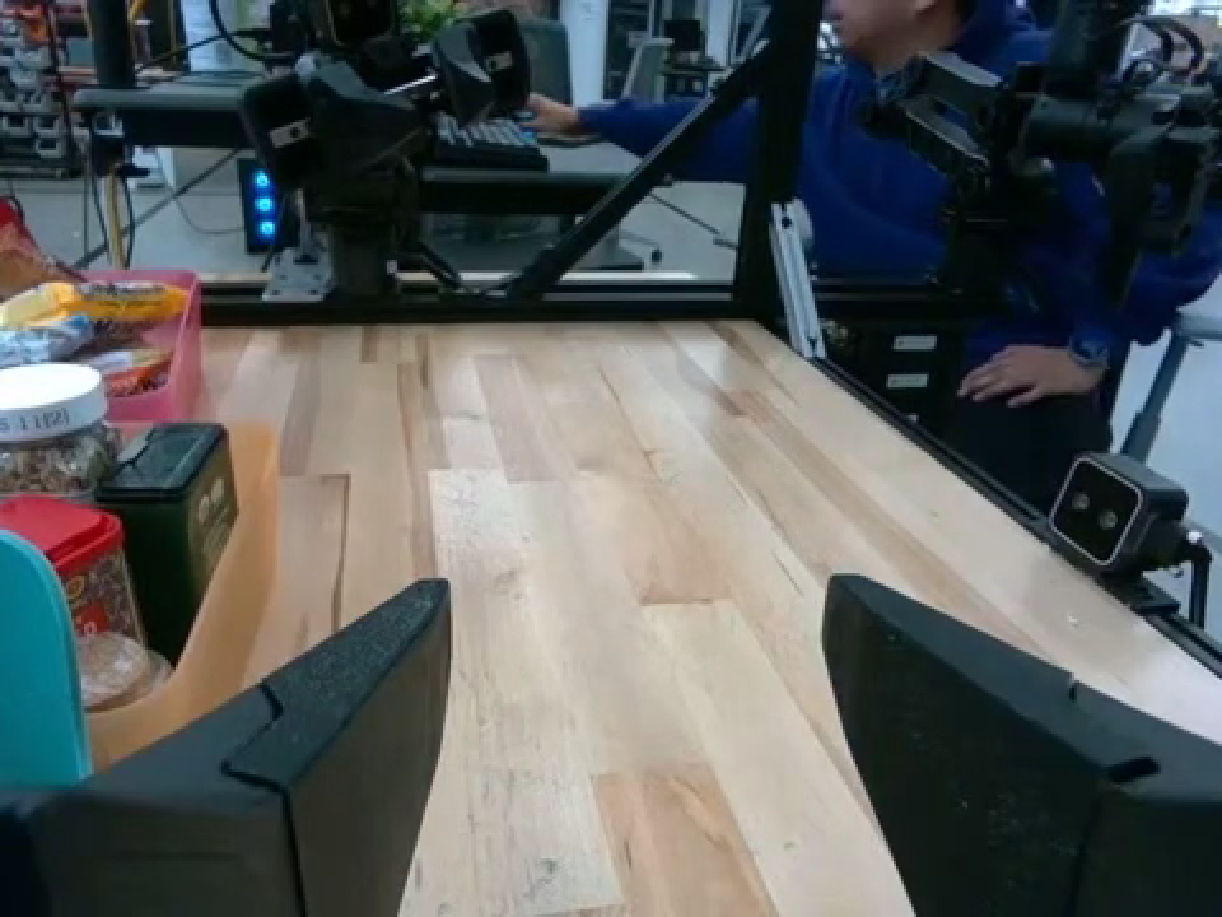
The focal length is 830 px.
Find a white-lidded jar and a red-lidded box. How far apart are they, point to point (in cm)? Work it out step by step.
White-lidded jar: pixel (31, 408), depth: about 27.3 cm
Red-lidded box: pixel (77, 533), depth: about 25.2 cm
Difference across the image: about 4.9 cm
Depth difference = 27.3 - 25.2 = 2.1 cm
Distance = sqrt(difference across the image^2 + depth difference^2) = sqrt(4.9^2 + 2.1^2) = 5.3 cm
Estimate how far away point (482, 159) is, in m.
1.140
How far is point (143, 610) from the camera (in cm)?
29.0
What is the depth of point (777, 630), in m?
0.361
